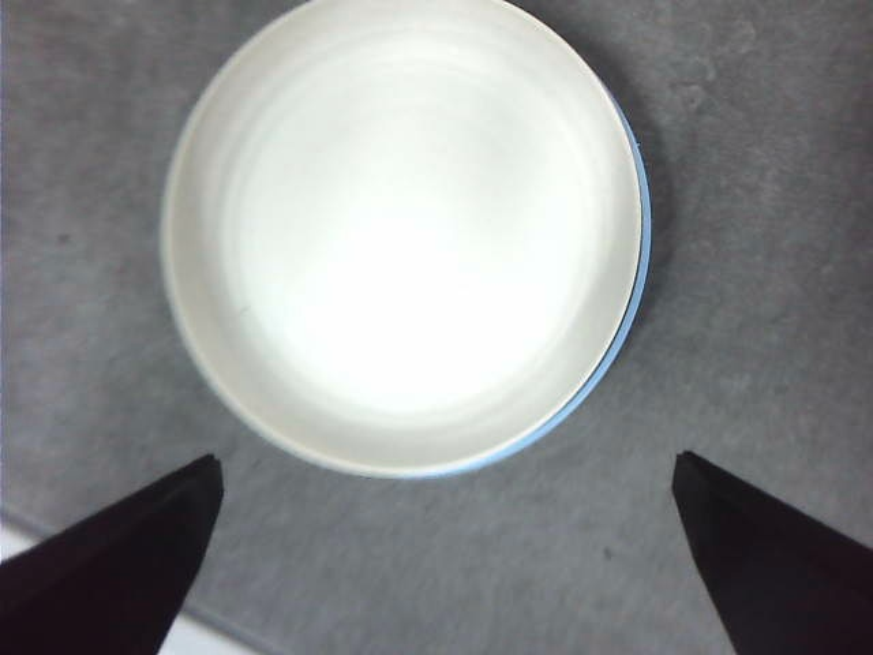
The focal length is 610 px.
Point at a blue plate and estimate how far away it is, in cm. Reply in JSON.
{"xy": [640, 205], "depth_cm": 23.9}
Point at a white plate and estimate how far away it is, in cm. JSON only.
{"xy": [403, 225], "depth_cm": 28.2}
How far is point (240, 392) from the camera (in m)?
0.285
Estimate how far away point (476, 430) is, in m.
0.261
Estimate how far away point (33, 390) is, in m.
0.342
